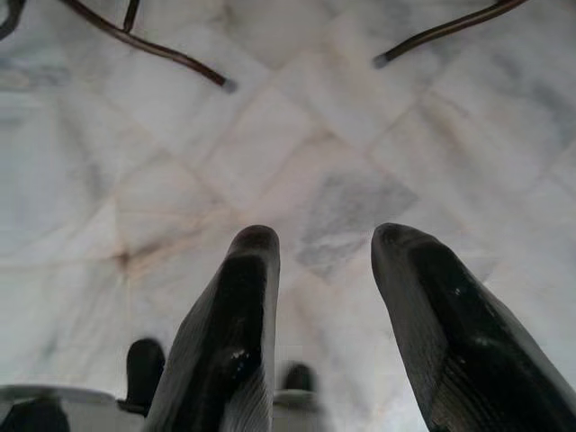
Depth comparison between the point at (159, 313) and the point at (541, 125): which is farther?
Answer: the point at (541, 125)
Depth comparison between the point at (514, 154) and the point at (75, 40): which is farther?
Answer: the point at (75, 40)
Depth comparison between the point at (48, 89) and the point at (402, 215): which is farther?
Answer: the point at (48, 89)
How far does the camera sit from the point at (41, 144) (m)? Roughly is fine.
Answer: 0.87 m
